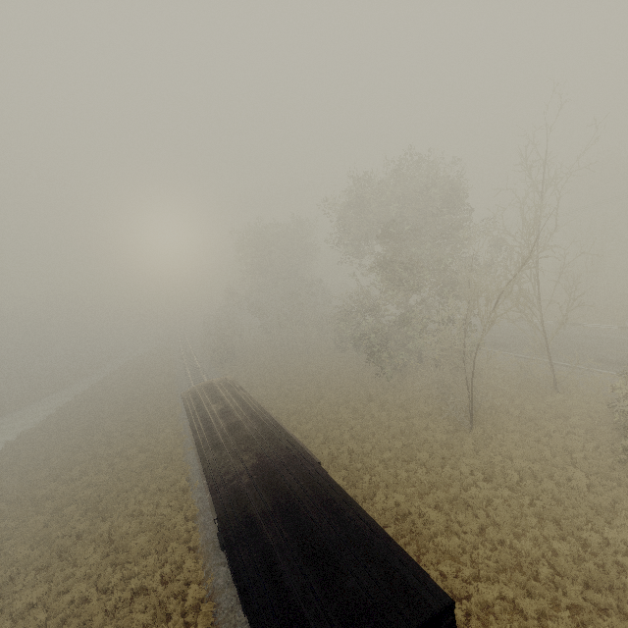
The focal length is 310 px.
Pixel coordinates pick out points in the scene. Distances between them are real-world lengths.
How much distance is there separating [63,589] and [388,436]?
58.4ft

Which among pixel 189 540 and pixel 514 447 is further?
pixel 514 447

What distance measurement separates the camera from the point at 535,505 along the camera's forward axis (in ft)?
44.5

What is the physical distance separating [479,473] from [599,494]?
14.6 ft

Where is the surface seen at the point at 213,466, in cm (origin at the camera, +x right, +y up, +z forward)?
(-378, -573, 1179)

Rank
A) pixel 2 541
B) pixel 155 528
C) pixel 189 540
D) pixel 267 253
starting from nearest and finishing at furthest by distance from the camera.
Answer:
1. pixel 189 540
2. pixel 155 528
3. pixel 2 541
4. pixel 267 253

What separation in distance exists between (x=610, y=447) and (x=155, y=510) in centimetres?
2435

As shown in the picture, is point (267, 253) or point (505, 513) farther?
point (267, 253)

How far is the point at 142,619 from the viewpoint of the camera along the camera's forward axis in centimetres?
1205

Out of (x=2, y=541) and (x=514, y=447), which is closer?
(x=514, y=447)

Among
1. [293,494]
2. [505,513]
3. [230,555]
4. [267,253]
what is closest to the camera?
[230,555]

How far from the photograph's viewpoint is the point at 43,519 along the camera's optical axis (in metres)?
19.3

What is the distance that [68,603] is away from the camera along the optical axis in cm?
1352

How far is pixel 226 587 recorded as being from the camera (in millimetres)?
12375

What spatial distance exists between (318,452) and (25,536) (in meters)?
17.5

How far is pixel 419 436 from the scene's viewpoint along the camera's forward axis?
65.5 ft

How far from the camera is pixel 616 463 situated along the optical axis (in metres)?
14.0
